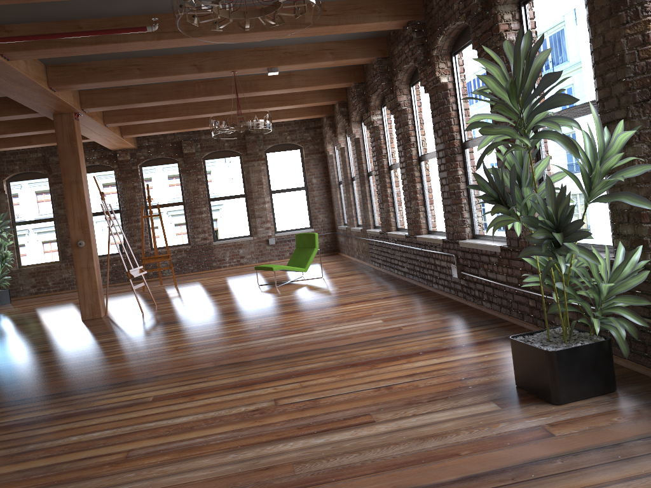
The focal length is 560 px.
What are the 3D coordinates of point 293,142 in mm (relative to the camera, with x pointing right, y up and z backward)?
(-779, 1844, -13659)

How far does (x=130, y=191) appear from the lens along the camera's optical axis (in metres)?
13.1

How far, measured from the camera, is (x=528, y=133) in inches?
123

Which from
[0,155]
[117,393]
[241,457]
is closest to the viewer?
[241,457]

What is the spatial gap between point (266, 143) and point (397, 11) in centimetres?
781

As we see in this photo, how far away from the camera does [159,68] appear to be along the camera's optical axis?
7105 mm

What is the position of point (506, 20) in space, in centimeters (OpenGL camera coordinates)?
(147, 161, -458)

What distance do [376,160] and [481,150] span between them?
3.56 m

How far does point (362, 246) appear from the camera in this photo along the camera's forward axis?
11017 mm

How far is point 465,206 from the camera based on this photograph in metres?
6.08

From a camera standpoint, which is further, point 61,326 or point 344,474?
point 61,326

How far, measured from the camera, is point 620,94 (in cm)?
334

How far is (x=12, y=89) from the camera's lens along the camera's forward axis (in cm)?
667

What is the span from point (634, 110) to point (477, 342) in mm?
2155

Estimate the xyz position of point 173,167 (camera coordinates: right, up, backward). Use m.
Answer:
(-3.63, 1.21, -13.44)

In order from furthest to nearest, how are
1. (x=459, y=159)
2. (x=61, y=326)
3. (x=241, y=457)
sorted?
(x=61, y=326)
(x=459, y=159)
(x=241, y=457)

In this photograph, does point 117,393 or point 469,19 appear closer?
point 117,393

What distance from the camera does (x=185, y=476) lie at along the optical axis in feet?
9.31

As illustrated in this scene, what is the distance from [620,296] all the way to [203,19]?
9.41 ft

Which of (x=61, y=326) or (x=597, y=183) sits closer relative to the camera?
(x=597, y=183)

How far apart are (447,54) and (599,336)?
368 cm

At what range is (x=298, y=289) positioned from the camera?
8.74m

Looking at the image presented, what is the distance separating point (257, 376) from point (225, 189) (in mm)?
9617
